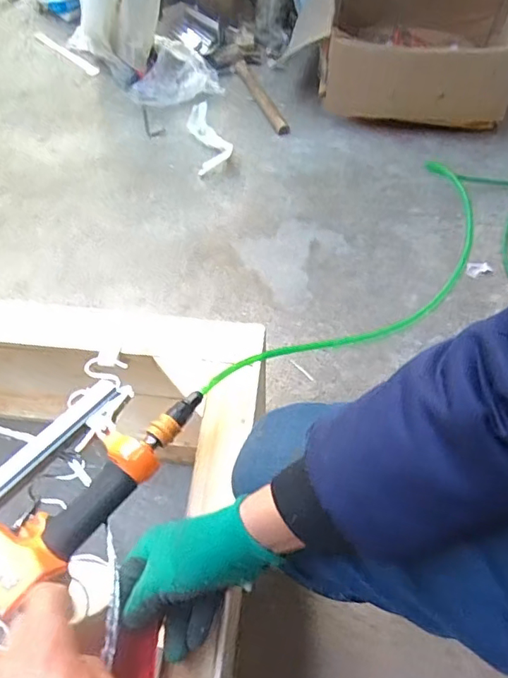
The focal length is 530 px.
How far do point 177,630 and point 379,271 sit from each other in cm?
73.2

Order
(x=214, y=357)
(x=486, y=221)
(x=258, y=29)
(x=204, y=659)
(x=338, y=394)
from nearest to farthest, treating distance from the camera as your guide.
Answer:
(x=204, y=659), (x=214, y=357), (x=338, y=394), (x=486, y=221), (x=258, y=29)

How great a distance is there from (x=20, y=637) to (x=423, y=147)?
1.110 m

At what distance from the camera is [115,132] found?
124.8 cm

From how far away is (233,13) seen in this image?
4.813 ft

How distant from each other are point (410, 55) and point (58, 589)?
1059mm

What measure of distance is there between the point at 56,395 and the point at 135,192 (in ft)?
1.582

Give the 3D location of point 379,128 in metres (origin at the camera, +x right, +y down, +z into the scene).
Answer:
(0.282, -0.466, 1.203)

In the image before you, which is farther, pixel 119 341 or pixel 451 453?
pixel 119 341

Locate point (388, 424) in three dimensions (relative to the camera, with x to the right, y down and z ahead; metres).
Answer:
(0.084, 0.053, 0.326)

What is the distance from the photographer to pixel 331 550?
0.378 m

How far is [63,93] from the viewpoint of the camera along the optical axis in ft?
4.342

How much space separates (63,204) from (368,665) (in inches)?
38.17

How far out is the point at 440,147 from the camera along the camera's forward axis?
44.20 inches

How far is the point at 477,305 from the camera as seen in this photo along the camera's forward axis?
3.034ft

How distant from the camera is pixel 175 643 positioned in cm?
43.2

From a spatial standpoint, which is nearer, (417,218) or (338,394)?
(338,394)

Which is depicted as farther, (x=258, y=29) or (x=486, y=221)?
(x=258, y=29)

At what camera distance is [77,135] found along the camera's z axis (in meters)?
1.227

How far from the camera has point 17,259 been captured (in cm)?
102.4

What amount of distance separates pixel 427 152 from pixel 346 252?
300 mm

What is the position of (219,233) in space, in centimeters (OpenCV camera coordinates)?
(-6.7, -20.5, 106.0)

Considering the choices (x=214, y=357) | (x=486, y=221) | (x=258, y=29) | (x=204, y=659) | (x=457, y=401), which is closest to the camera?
(x=457, y=401)
